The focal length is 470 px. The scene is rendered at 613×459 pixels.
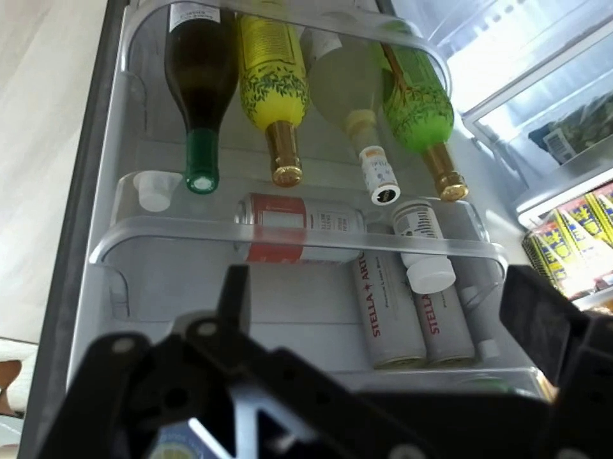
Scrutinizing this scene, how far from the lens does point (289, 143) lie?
442 millimetres

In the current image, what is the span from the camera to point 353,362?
0.475 metres

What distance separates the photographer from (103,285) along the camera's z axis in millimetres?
359

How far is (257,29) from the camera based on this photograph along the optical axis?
0.509 meters

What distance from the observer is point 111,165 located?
16.22 inches

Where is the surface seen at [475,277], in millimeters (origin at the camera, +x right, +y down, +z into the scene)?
(182, 52, 515)

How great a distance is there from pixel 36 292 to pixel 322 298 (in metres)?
2.231

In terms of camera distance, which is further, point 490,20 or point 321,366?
point 490,20

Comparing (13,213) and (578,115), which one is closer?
(578,115)

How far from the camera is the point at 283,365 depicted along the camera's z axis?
0.094m

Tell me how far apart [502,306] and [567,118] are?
804mm

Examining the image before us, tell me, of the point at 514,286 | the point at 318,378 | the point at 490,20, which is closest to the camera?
the point at 318,378

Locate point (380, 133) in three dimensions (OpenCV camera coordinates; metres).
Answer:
(0.084, -0.109, 0.538)

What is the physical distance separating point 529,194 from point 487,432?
82.1cm

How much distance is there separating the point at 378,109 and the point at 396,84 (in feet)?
0.142

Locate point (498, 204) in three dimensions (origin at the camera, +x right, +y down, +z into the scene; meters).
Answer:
(0.329, -0.042, 0.822)

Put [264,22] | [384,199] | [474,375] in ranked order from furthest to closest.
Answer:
1. [264,22]
2. [384,199]
3. [474,375]

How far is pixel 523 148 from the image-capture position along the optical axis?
2.878ft

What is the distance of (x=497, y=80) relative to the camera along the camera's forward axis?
933 mm

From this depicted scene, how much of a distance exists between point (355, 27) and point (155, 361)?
56.9cm

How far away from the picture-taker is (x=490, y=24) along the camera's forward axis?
960 mm

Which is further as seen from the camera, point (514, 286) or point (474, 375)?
point (474, 375)

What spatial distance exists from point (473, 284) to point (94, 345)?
47.1 cm
